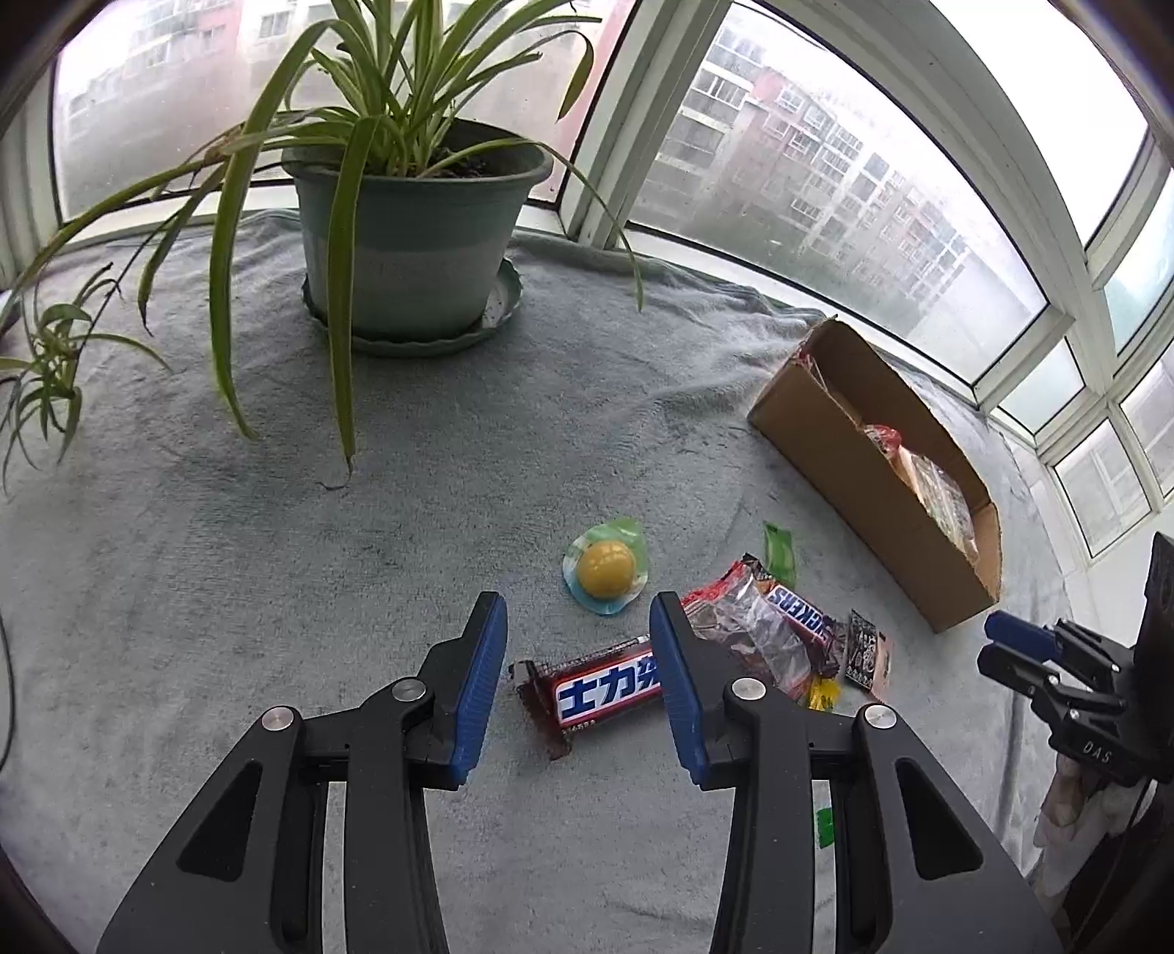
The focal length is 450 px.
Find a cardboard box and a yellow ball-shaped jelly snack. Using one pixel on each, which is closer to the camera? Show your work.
Cardboard box: at (800, 419), depth: about 27.6 cm
Yellow ball-shaped jelly snack: at (605, 571), depth: about 19.4 cm
Compare the depths: 19.4 < 27.6
Closer to the camera: yellow ball-shaped jelly snack
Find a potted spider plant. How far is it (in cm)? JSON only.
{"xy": [409, 190], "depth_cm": 14.9}
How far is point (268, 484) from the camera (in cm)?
17.6
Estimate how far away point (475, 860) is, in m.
0.123
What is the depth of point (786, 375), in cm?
27.1
